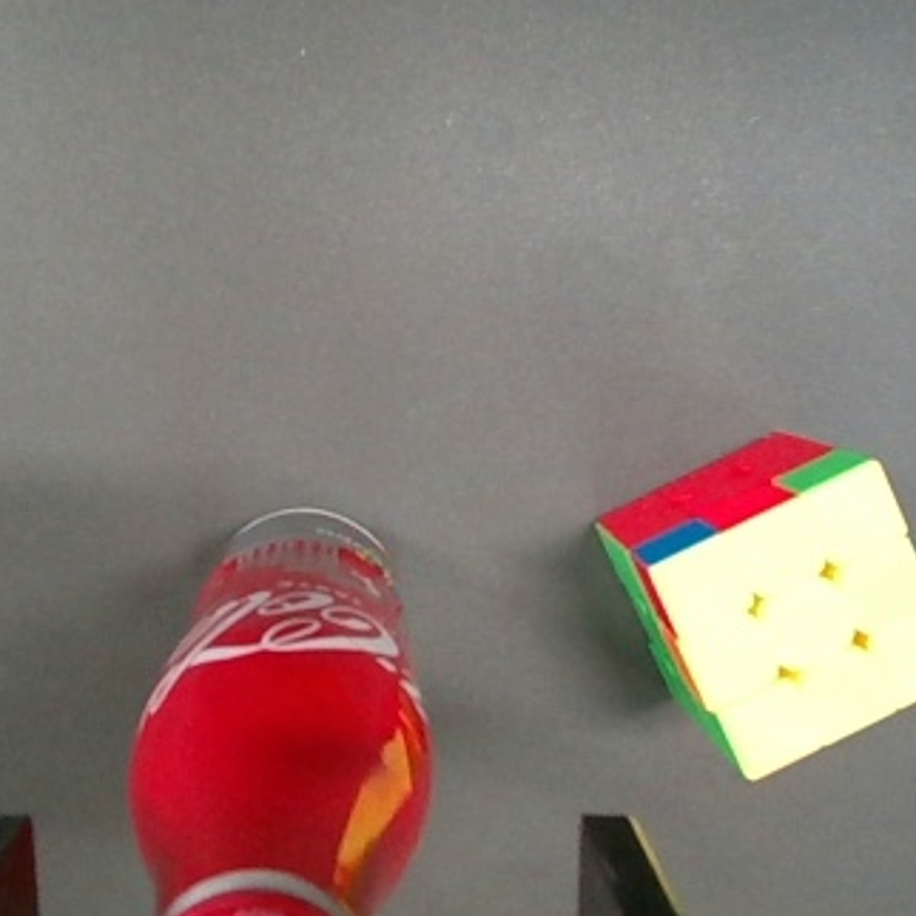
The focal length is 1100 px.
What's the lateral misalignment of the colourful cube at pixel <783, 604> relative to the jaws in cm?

10.2 to the right

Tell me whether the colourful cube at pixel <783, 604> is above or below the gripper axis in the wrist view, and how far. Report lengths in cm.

1.3 up

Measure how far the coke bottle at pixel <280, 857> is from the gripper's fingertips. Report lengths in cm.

1.4

